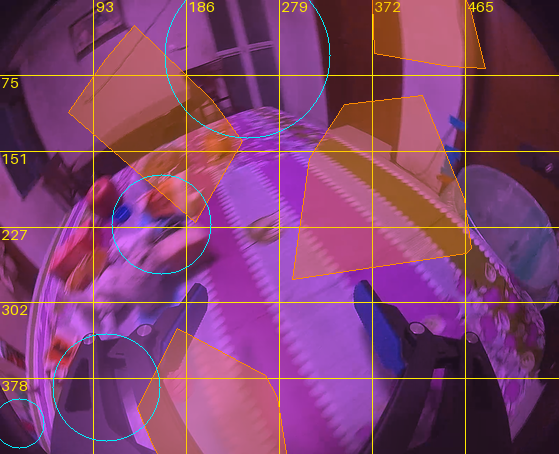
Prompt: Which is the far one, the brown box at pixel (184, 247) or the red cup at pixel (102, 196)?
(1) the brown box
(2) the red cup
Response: (2)

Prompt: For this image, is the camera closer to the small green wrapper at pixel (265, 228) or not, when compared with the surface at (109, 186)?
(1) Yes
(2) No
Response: (1)

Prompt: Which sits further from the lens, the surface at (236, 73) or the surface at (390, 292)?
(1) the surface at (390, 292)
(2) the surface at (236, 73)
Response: (2)

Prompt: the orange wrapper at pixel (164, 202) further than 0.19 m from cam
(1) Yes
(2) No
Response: (1)

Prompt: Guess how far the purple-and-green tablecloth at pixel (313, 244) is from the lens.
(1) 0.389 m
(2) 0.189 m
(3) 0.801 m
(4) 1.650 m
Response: (2)

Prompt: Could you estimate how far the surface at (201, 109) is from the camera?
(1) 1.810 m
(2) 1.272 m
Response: (1)

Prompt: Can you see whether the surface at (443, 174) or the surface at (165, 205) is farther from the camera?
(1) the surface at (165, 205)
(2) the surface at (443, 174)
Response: (2)

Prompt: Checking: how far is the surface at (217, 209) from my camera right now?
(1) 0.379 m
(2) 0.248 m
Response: (2)

